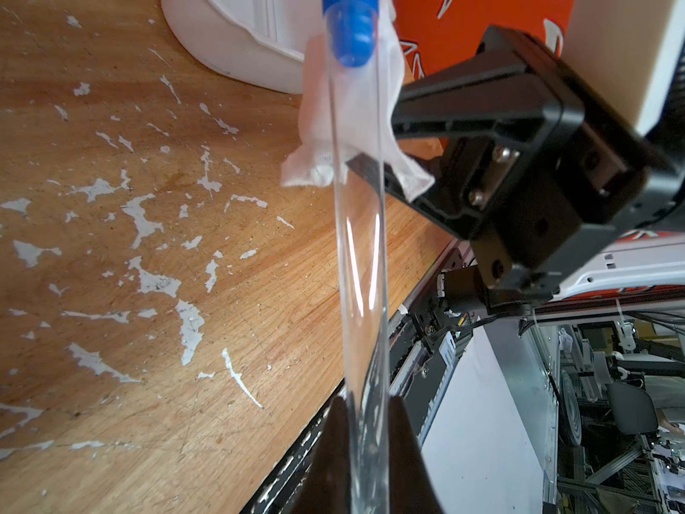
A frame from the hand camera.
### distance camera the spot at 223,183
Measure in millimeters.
Approx. 244 mm.

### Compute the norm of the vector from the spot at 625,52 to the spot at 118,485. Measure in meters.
Approx. 0.291 m.

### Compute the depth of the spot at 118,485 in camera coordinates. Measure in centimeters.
Approx. 16.9 cm.

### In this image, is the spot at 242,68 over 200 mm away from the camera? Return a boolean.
True

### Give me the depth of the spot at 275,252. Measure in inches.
Approx. 10.3 in.

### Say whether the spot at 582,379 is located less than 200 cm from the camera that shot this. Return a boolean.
True

